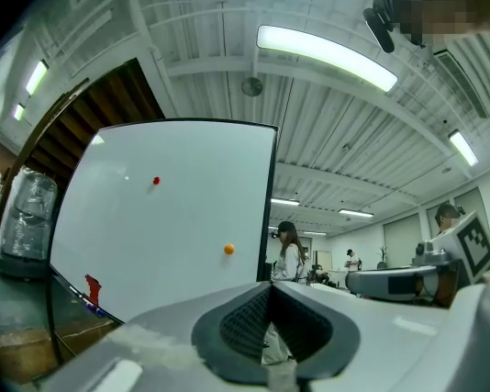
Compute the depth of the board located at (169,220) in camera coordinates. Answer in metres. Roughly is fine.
0.4 m
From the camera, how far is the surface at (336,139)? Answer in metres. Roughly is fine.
1.7 m
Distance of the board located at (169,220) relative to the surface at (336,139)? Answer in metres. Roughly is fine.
2.2 m
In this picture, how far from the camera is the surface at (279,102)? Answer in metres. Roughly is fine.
1.5 m
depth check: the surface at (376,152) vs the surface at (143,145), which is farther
The surface at (376,152)
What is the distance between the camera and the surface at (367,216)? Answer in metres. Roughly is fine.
2.9 m
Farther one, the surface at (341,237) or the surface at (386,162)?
The surface at (341,237)
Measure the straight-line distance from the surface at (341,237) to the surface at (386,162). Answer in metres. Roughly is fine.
3.4 m
